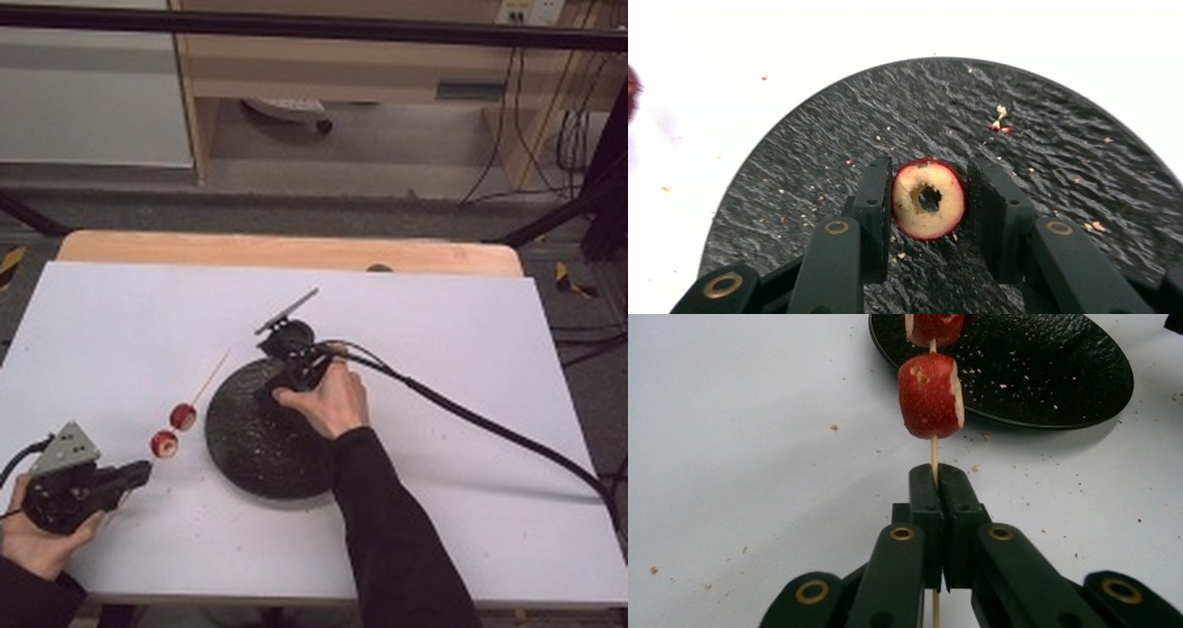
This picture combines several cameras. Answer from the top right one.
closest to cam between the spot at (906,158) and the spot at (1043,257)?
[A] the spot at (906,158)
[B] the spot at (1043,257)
[B]

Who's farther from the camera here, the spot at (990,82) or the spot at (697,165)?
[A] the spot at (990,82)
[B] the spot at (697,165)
[B]

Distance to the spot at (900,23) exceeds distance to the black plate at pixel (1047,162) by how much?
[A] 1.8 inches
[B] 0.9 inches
[A]

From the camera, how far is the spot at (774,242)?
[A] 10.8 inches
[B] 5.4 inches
[B]

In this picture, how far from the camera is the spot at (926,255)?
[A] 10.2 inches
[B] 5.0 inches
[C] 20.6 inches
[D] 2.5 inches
[B]

